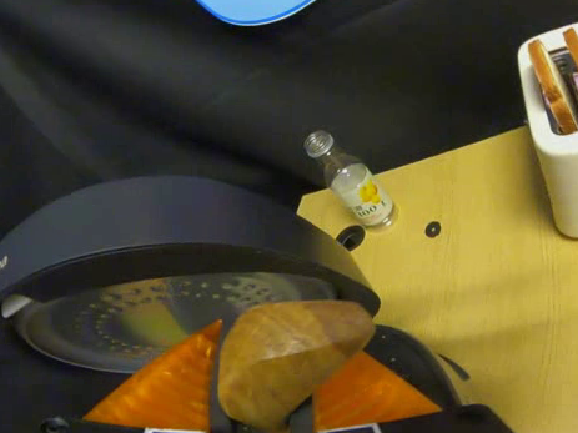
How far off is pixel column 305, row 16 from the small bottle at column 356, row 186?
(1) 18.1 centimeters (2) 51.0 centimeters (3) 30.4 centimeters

3

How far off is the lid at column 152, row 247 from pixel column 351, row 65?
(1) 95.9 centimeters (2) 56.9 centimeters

2

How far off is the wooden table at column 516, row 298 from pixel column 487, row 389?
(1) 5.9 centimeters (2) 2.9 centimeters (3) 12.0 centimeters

3

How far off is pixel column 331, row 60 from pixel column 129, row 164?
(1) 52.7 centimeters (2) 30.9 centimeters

1

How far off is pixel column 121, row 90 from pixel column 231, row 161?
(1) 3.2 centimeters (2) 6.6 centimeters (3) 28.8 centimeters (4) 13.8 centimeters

3

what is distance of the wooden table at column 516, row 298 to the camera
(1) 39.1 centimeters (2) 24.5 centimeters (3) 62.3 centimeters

1

